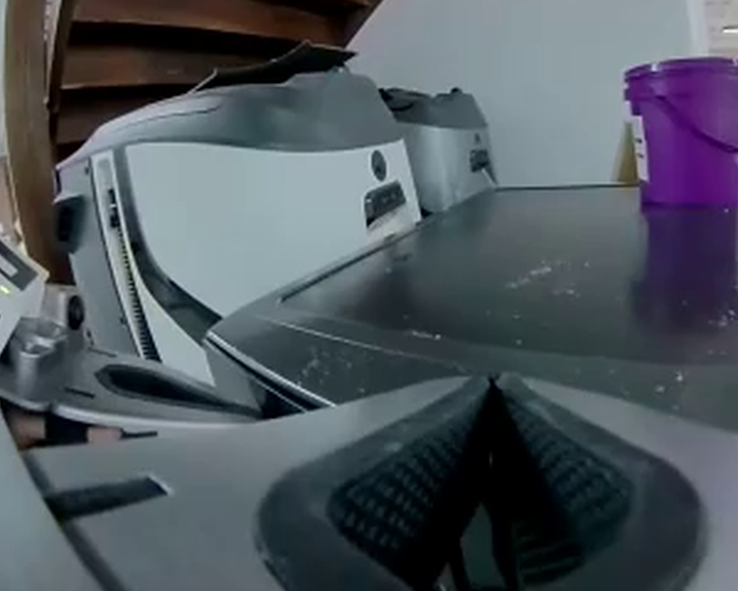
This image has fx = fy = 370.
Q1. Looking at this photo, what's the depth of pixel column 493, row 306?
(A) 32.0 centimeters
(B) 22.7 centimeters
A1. (B) 22.7 centimeters

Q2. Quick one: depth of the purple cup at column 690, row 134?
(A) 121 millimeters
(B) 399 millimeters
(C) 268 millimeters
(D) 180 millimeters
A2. (C) 268 millimeters

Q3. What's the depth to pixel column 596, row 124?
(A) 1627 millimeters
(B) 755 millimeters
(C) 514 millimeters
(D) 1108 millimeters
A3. (D) 1108 millimeters

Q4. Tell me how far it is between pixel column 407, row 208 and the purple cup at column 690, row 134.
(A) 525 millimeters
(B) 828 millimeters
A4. (A) 525 millimeters

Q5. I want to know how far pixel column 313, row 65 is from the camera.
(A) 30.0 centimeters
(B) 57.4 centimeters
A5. (B) 57.4 centimeters

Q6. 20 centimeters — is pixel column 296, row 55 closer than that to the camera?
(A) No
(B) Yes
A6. (A) No

